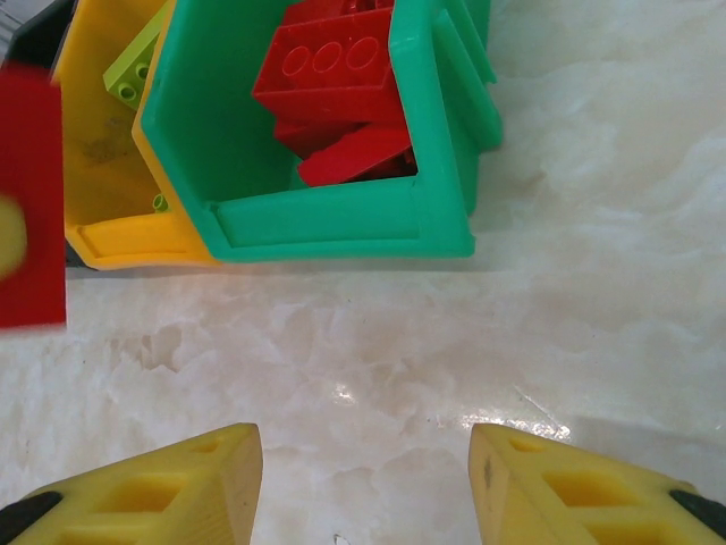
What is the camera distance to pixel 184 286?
10.51 inches

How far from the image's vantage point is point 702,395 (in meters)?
0.12

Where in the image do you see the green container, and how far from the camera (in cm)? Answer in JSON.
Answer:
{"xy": [342, 221], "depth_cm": 16.1}

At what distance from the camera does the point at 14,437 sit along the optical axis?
0.33 metres

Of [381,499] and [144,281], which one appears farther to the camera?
[144,281]

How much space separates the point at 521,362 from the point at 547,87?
4.21 inches

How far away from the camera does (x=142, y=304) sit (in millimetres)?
287

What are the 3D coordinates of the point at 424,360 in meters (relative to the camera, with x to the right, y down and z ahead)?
(0.024, 0.032, 0.171)

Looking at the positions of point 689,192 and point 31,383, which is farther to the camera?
point 31,383

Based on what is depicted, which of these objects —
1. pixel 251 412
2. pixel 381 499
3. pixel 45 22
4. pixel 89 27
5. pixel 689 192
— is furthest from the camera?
pixel 45 22

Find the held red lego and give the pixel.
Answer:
(28, 193)

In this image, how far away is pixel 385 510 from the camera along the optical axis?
0.16 meters

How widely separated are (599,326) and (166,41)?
0.20 meters

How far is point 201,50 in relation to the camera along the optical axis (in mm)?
185

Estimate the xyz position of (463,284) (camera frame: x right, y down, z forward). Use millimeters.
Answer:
(38, 3, 170)

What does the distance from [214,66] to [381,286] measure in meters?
0.12

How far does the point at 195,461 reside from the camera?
73 mm

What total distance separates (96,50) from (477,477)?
0.31 metres

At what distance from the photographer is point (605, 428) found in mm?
133
